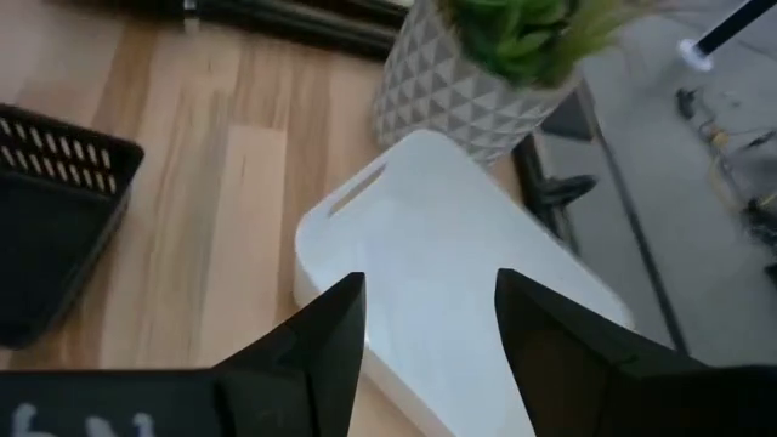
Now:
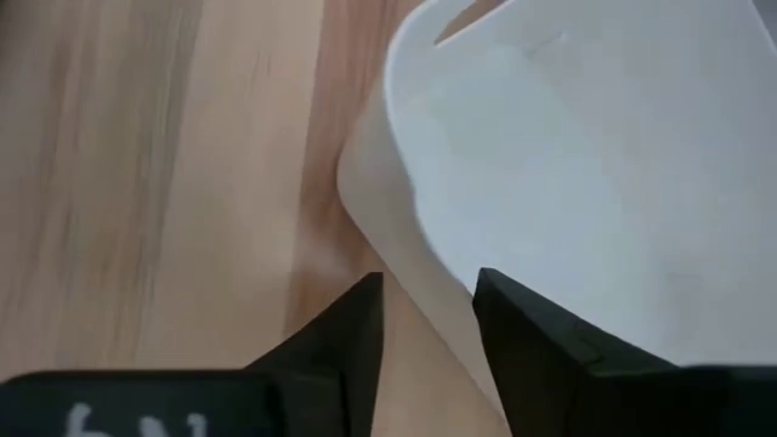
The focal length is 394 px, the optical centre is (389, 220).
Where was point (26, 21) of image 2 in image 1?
[137, 241]
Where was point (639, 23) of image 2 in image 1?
[454, 185]
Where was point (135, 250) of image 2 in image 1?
[188, 347]
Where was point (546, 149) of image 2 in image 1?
[422, 260]
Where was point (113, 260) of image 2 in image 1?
[177, 353]
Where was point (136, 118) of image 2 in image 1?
[187, 278]
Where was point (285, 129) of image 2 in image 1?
[264, 272]
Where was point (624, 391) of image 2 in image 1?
on the gripper
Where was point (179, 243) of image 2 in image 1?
[210, 340]
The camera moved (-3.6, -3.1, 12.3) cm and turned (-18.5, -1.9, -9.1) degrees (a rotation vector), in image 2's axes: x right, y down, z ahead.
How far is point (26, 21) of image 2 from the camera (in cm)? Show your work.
Match in image 1: (137, 241)
Lens distortion: small
Corrected for the turn = (137, 241) rotated by (18.5, 1.9, 9.1) degrees = (153, 71)
Shift in x = 153 - 26 = 127 px
Pixels from centre = 153 - 389 = -236 px
Depth = (focal length * move right - pixels from centre * move ahead) / shift = (394 * (-3.6) - (-236) * 12.3) / 127 = (-1418.4 - (-2902.8)) / 127 = 1484.4 / 127 = 11.7 cm
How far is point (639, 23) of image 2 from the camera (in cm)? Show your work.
Match in image 1: (454, 185)
Lens distortion: small
Corrected for the turn = (454, 185) rotated by (18.5, 1.9, 9.1) degrees = (489, 61)
Shift in x = 489 - 639 = -150 px
Pixels from centre = 489 - 389 = 100 px
Depth = (focal length * move right - pixels from centre * move ahead) / shift = (394 * (-3.6) - 100 * 12.3) / (-150) = (-1418.4 - 1230) / (-150) = -2648.4 / (-150) = 17.7 cm
